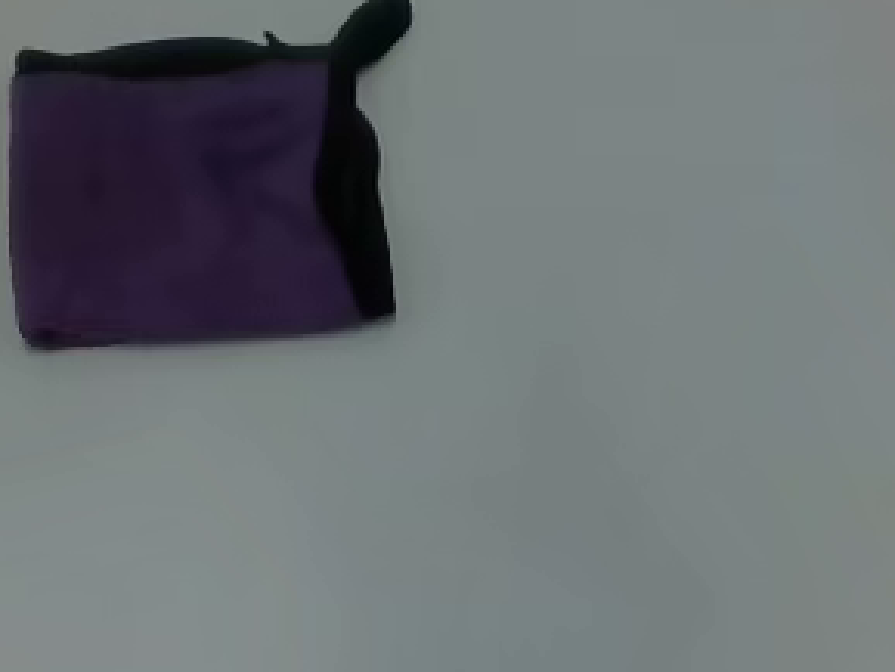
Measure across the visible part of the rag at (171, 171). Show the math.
True size ≈ 11.4 cm
Opposite edges: (7, 182), (378, 159)
Size in pixels = √((378 - 7)² + (182 - 159)²) = 372 px
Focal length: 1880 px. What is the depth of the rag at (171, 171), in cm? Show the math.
Depth = focal length · true size / size in pixels = 1880 · 11.4 / 372 = 57.6 cm
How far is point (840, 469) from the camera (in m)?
0.527
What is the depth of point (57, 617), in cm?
50.8
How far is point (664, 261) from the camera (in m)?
0.568
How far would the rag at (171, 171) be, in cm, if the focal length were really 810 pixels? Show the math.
Depth = focal length · true size / size in pixels = 810 · 11.4 / 372 = 24.8 cm
